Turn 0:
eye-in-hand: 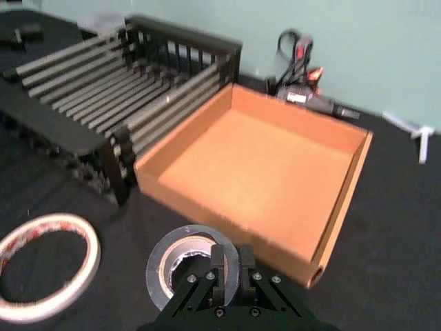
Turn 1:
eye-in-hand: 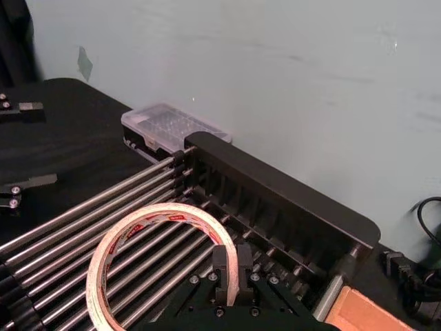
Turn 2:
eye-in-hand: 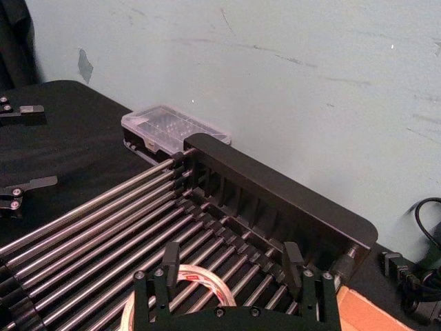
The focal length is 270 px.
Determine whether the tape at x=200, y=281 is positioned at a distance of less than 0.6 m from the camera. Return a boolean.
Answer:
True
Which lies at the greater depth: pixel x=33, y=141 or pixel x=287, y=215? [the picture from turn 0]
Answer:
Pixel x=33, y=141 is more distant.
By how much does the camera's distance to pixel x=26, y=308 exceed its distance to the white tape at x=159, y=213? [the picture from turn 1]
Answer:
Estimated 0.032 m.
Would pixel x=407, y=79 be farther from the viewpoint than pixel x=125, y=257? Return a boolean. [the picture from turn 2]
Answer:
False
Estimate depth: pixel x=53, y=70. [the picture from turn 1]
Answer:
Pixel x=53, y=70 sits about 0.775 m away.
